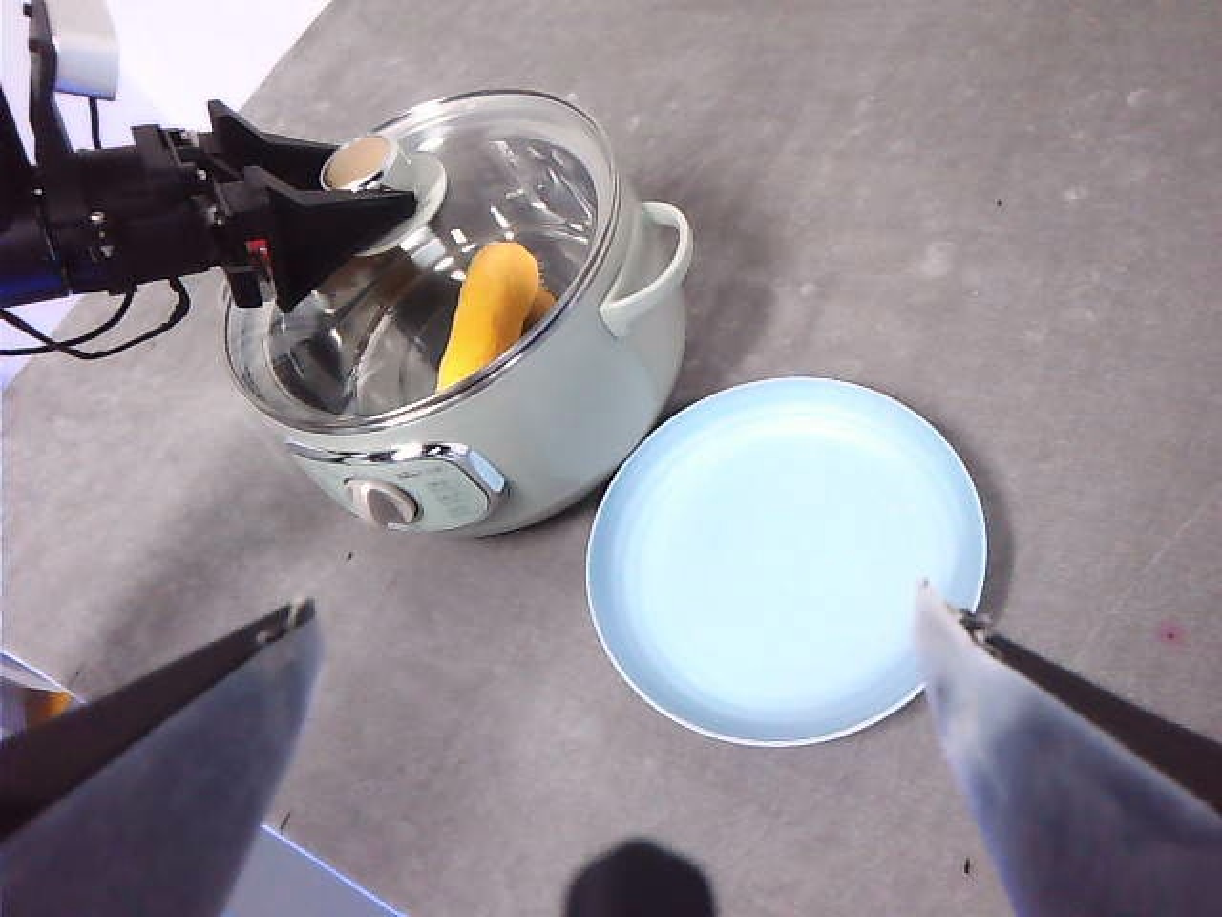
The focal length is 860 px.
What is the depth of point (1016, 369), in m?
0.46
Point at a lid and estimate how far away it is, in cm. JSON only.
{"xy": [430, 251], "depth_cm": 54.9}
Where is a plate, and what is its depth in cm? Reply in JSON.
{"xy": [783, 554], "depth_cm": 44.5}
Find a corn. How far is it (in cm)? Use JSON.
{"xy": [487, 316], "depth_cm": 50.0}
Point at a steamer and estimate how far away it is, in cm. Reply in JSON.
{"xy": [518, 409], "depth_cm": 41.9}
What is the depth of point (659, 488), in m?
0.48
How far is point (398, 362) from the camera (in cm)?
55.1
